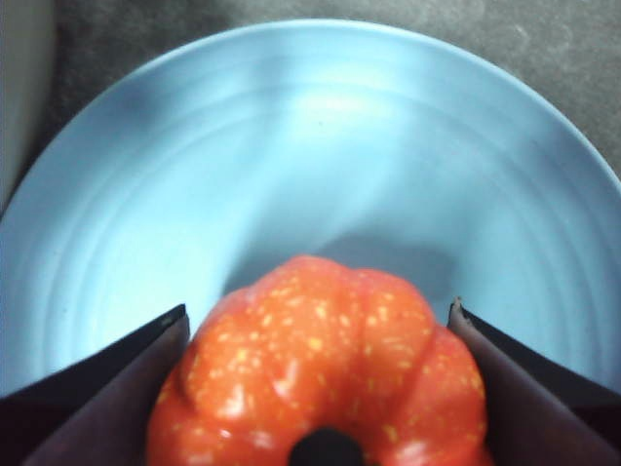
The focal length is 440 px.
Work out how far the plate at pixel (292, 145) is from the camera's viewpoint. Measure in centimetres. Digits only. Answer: 15.1
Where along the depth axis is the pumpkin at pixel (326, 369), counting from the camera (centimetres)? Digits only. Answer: 8.4
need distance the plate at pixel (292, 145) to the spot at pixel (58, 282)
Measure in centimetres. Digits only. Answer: 9.1
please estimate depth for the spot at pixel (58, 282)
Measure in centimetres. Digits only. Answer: 14.9
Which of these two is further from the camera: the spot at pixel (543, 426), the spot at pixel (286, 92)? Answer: spot at pixel (286, 92)
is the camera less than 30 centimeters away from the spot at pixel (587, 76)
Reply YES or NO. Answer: YES
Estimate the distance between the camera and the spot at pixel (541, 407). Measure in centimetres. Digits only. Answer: 8.6
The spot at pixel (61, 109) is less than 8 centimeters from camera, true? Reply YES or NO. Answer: NO
